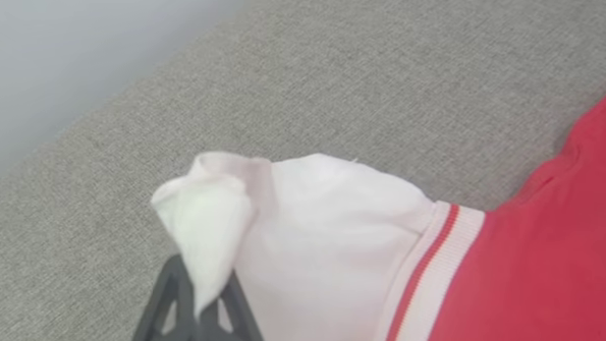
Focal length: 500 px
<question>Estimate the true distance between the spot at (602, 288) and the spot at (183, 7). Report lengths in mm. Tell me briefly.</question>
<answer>From the spot at (602, 288) to the spot at (183, 7) it is 357 mm.</answer>
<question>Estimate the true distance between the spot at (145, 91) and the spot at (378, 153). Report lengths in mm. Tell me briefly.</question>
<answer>From the spot at (145, 91) to the spot at (378, 153) it is 137 mm.</answer>
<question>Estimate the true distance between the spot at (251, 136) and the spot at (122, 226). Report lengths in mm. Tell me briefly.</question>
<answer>From the spot at (251, 136) to the spot at (122, 226) it is 78 mm.</answer>
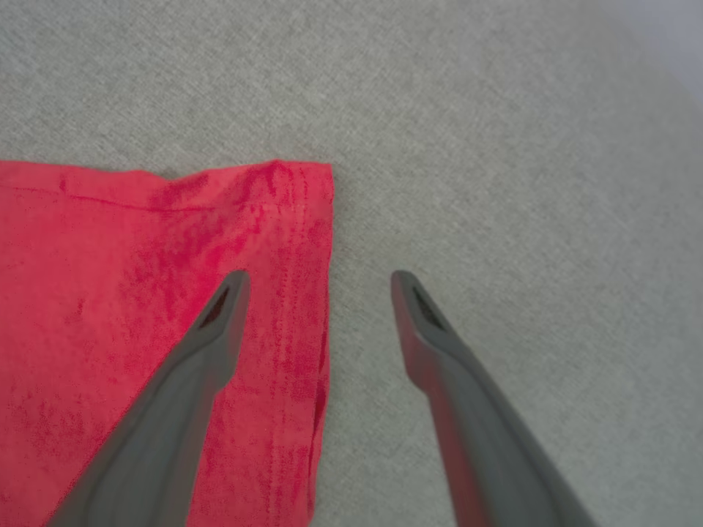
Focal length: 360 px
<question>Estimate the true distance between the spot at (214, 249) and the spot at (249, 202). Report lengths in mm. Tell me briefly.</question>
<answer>From the spot at (214, 249) to the spot at (249, 202) it is 24 mm.</answer>
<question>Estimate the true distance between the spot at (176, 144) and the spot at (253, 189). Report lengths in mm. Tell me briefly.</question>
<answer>From the spot at (176, 144) to the spot at (253, 189) it is 36 mm.</answer>
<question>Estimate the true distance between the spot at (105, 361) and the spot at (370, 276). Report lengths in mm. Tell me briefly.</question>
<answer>From the spot at (105, 361) to the spot at (370, 276) it is 116 mm.</answer>
